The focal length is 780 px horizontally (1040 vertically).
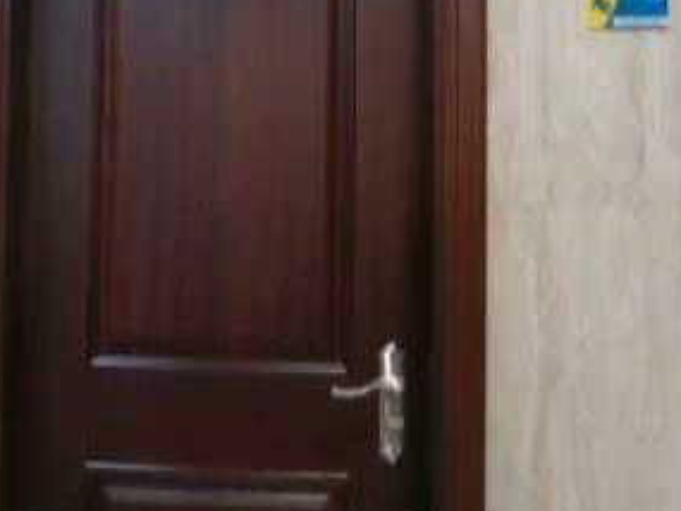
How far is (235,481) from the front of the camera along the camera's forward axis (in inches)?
51.26

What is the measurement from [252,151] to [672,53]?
675 millimetres

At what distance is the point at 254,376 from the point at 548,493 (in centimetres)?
48.0

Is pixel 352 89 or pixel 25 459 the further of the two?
pixel 352 89

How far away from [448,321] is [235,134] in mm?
428

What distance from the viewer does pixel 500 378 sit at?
127.4cm

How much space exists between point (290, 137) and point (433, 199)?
0.254 metres

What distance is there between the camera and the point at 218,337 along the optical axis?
4.319 feet

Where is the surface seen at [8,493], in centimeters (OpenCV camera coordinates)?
(-54.4, 29.5, 119.1)

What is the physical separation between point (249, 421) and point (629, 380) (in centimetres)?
59.7

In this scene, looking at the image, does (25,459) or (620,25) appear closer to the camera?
(25,459)

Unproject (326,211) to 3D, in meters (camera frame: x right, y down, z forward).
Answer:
(-0.028, -0.057, 1.356)

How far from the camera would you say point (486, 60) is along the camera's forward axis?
1.296m

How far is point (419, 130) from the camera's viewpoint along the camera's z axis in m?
1.381

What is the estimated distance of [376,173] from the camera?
4.496 ft

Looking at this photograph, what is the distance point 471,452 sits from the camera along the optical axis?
1.238 m

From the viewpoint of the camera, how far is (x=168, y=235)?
1.317 meters

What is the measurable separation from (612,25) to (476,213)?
322 millimetres

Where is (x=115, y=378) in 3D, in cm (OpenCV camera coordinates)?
(-38.5, 15.9, 128.6)

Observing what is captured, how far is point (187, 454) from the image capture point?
129.4cm
